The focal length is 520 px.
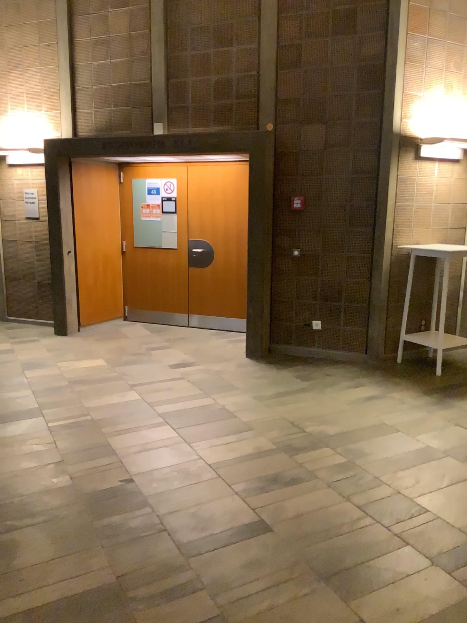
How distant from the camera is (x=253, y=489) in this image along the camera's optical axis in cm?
283

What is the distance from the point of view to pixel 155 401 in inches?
161

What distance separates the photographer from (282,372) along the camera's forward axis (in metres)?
4.87

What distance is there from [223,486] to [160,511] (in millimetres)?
400

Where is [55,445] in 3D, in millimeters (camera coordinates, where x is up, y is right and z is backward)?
(-901, -1132, -3309)

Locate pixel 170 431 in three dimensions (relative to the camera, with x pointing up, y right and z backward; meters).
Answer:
(-0.86, -0.43, -3.54)

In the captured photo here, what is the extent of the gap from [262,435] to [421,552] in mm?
1362

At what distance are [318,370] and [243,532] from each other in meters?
2.67

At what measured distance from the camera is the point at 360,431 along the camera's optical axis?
3600 mm

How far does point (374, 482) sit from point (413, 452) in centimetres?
51

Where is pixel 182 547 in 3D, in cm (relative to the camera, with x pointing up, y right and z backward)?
(-109, -23, -232)

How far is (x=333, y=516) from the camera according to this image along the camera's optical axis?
2590 mm

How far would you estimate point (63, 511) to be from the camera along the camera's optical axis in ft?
8.49

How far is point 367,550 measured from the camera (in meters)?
2.34

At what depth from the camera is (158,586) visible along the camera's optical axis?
2.09 m

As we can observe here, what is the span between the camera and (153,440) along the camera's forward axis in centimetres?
339
